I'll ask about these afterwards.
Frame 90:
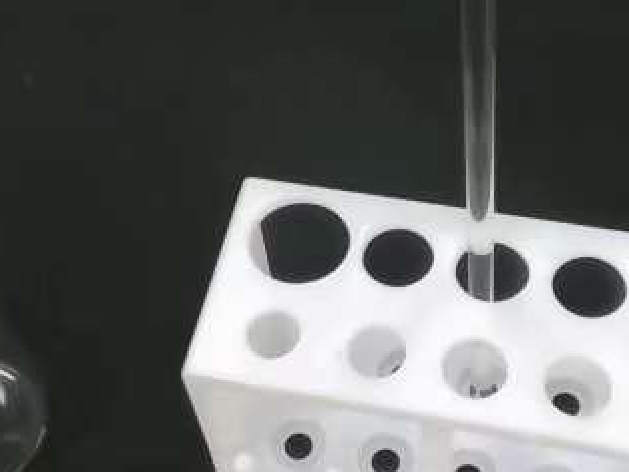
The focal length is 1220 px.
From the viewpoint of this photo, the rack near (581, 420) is 33.6 centimeters away.
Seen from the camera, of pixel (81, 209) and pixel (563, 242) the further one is pixel (81, 209).
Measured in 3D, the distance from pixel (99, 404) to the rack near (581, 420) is 18.8 centimeters.
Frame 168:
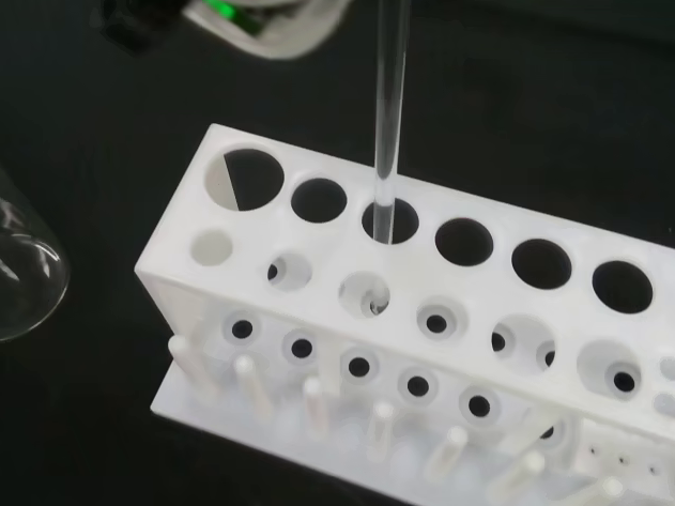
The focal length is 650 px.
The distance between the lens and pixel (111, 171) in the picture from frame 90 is 50.5 centimeters.
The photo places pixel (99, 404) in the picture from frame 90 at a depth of 44.9 centimeters.
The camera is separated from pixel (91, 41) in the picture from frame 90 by 54.5 centimeters.
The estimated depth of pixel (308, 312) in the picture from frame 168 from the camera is 22.6 centimeters.
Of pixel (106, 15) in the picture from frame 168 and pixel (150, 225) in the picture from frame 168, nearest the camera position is pixel (150, 225) in the picture from frame 168.
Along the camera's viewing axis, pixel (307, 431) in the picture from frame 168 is 29.0 centimeters out.
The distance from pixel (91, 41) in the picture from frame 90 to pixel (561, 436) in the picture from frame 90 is 30.4 centimeters.
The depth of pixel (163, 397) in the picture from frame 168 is 29.9 centimeters.
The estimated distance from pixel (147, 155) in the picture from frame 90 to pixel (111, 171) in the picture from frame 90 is 1.6 centimeters.
